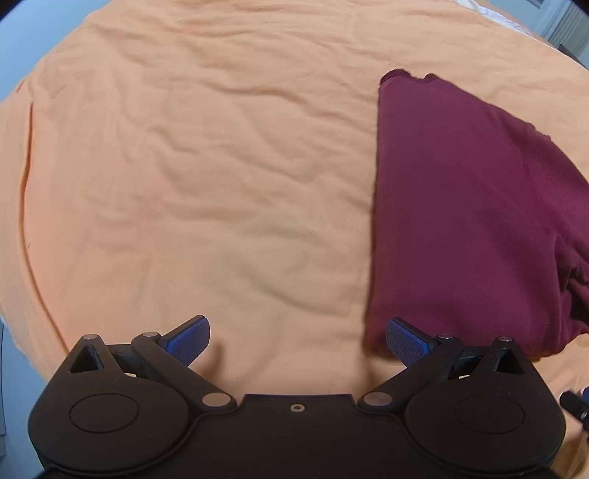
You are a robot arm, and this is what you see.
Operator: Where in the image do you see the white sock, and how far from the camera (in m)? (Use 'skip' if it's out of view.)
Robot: skip
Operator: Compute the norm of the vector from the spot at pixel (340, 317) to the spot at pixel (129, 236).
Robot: Best guess: 0.194 meters.
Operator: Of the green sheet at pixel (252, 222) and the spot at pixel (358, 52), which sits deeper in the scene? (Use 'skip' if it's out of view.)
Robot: skip
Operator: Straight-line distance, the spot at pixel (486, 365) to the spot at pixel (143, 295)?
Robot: That's roughly 0.230 meters.
